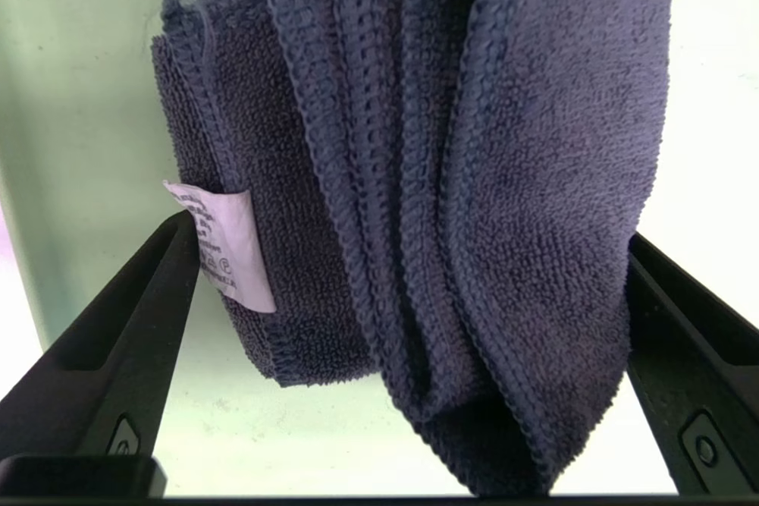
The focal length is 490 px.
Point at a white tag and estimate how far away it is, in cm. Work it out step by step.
Position in the image: (234, 248)
Endpoints: (208, 191), (265, 312)
Apparent size = sqrt((265 - 208)^2 + (312 - 191)^2) = 134 px
Real size: about 2.8 cm
Distance = focal length * real size / apparent size = 490 * 2.8 / 134 = 10.2 cm
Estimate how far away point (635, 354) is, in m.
0.09
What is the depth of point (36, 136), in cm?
12.6
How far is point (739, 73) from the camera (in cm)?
11.4
